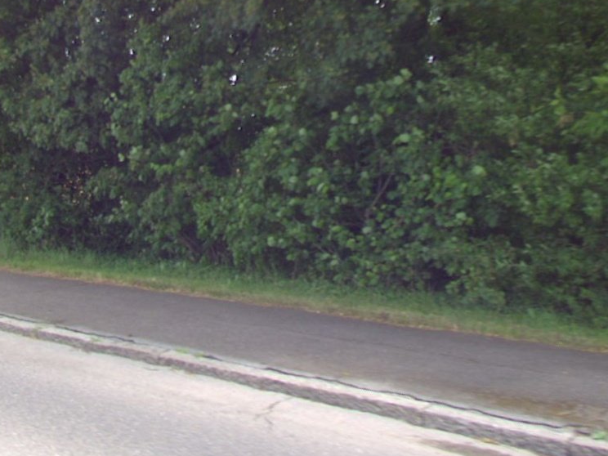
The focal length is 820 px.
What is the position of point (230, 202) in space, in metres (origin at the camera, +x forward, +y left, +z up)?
(10.09, 0.91, 0.30)

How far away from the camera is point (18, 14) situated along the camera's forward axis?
37.9 feet

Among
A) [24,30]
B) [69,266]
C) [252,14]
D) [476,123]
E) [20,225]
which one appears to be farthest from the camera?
[20,225]

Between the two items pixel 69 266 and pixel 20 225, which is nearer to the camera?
pixel 69 266

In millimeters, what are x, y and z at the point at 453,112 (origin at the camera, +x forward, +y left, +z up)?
(9198, -1585, 1224)

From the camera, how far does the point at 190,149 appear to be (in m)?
10.7

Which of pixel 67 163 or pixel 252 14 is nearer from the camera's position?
pixel 252 14

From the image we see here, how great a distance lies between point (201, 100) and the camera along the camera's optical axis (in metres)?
10.0

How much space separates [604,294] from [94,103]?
668 centimetres

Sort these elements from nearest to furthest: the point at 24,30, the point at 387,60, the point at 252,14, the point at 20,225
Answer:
the point at 252,14 < the point at 387,60 < the point at 24,30 < the point at 20,225

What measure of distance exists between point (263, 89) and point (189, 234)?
2994 mm

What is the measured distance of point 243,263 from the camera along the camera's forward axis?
10769mm

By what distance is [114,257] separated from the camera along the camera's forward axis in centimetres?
1357

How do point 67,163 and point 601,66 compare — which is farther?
point 67,163

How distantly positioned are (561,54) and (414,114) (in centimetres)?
154

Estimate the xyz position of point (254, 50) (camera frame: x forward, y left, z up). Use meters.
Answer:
(10.29, 0.62, 2.19)

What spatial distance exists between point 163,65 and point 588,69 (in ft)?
15.5

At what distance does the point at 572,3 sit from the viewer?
841cm

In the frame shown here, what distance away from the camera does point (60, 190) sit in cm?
1354

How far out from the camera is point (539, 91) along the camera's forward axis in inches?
349

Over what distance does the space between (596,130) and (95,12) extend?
604 centimetres

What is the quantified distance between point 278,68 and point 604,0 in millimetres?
3559

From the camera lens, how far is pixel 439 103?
8.55m
